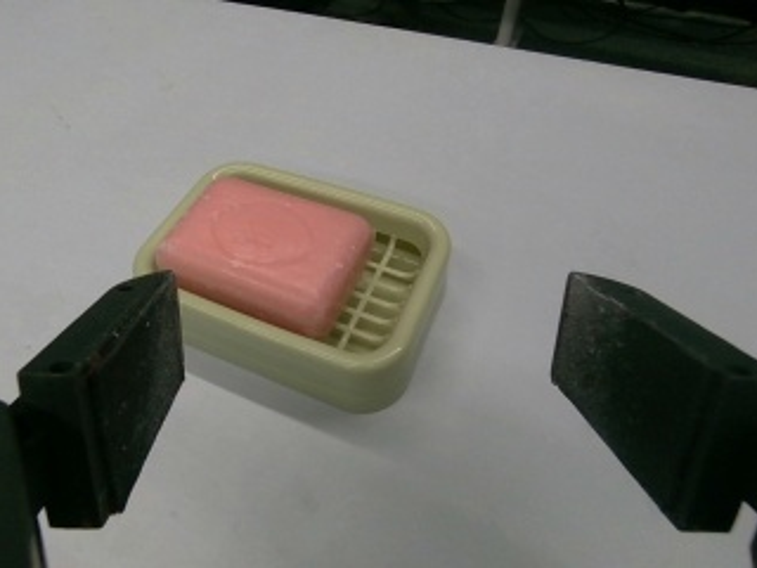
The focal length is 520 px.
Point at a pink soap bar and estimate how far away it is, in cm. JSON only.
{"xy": [266, 252], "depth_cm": 20.1}
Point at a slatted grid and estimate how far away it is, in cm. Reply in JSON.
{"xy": [370, 315], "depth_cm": 21.2}
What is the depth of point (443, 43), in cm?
36.6
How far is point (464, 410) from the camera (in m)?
0.203
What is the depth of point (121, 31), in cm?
40.1
